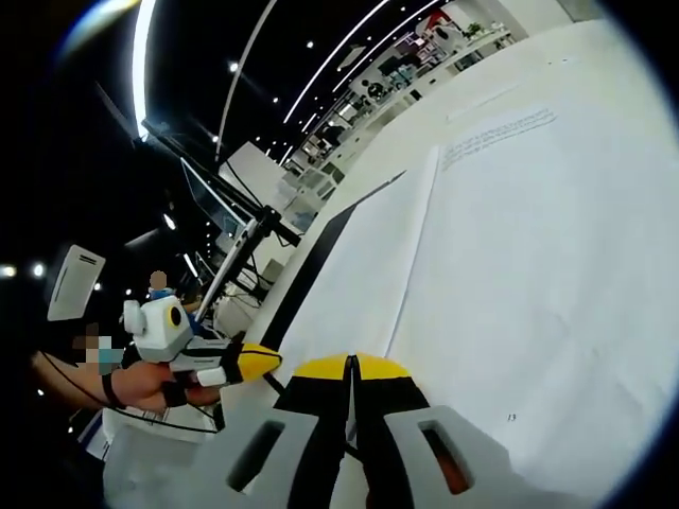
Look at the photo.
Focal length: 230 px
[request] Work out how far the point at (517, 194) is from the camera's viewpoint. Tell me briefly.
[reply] 10.3 cm from the camera.
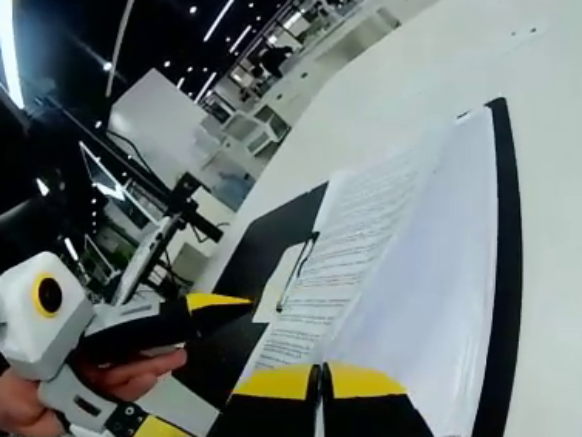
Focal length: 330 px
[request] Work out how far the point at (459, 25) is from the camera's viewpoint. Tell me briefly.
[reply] 46.5 cm from the camera.
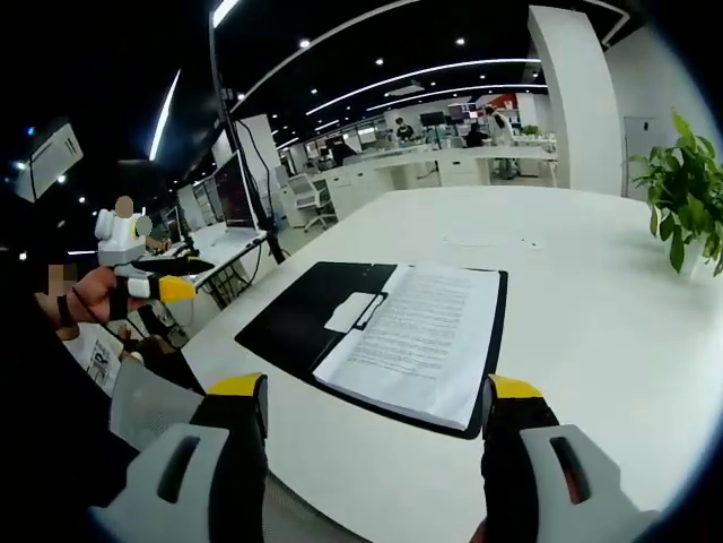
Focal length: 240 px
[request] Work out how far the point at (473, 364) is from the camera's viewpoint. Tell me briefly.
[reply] 26.1 cm from the camera.
